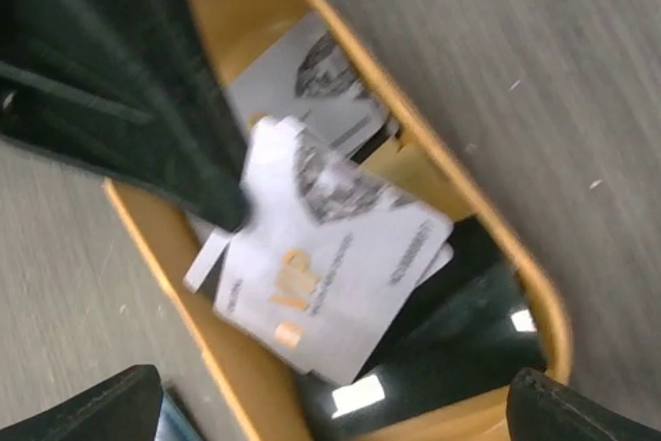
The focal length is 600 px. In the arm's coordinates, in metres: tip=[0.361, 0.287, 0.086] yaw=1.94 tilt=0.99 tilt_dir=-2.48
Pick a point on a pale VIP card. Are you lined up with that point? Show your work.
Pale VIP card: at (329, 258)
Going straight down, the gripper lands at: (397, 370)
Gap right in the picture ≈ -0.005 m
Gap up in the picture ≈ 0.032 m
Picture right, in the arm's axes = (cos(yaw), sin(yaw)) = (cos(1.94), sin(1.94)) = (-0.361, 0.933)
Picture up, in the arm's axes = (-sin(yaw), cos(yaw)) = (-0.933, -0.361)
Move = gap right · picture right + gap up · picture up = -0.005 · (-0.361, 0.933) + 0.032 · (-0.933, -0.361) = (-0.028, -0.016) m
New position = tip + move = (0.361, 0.287) + (-0.028, -0.016) = (0.333, 0.271) m
Distance to move = √((-0.028)² + (-0.016)²) = 0.032 m
Lined up (within 0.02 m)? 0.032 ≥ 0.02, so no
